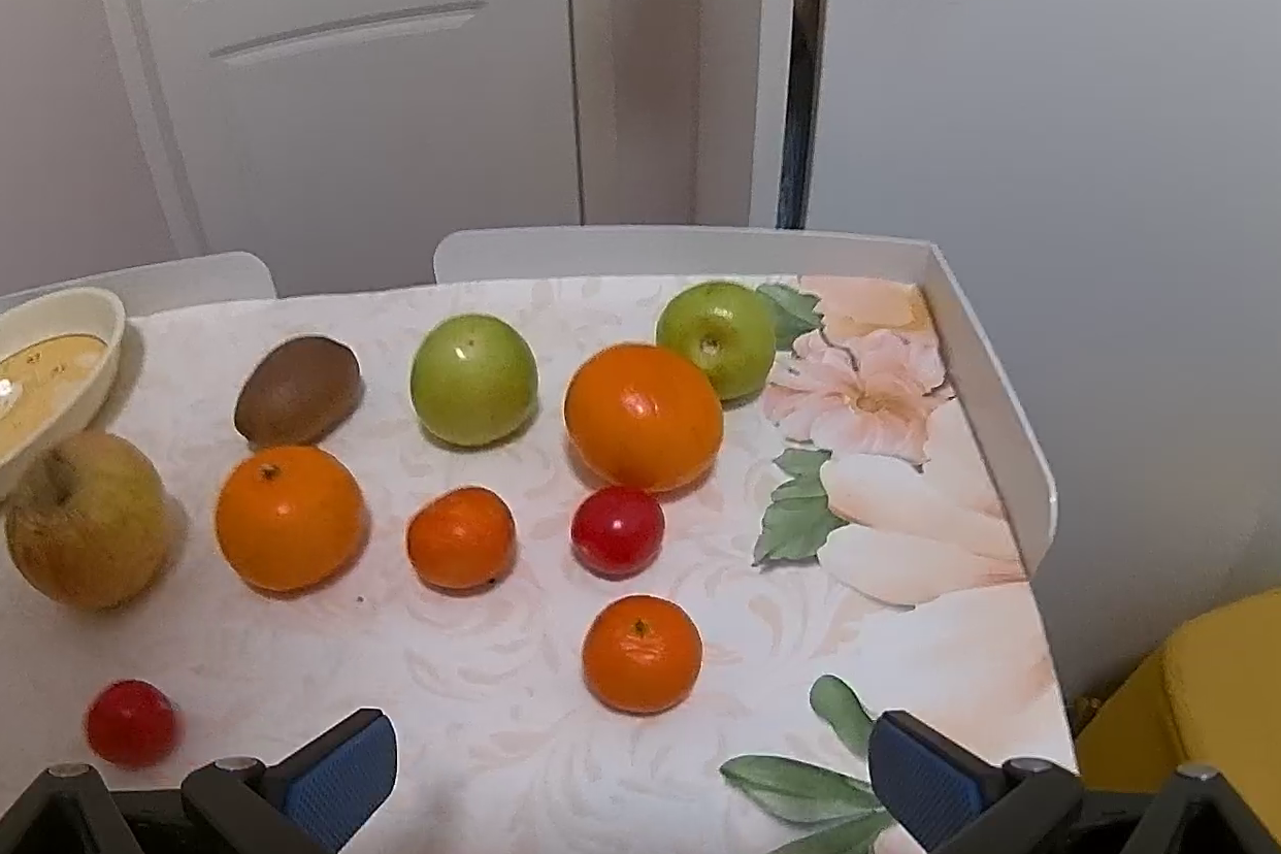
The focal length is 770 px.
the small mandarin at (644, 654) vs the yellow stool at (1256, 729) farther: the yellow stool
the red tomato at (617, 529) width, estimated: 3.3 cm
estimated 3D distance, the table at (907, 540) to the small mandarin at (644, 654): 12.3 cm
